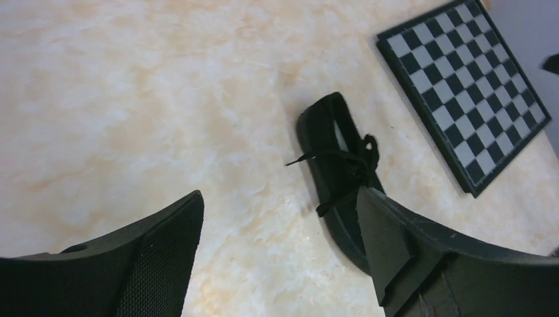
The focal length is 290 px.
Prompt: How far must you still advance to be level with the shoe at (340,155)?
Response: 0.152 m

Prompt: What lateral offset separates the shoe at (340,155) from the gripper's fingertips?
Response: 0.070 m to the right

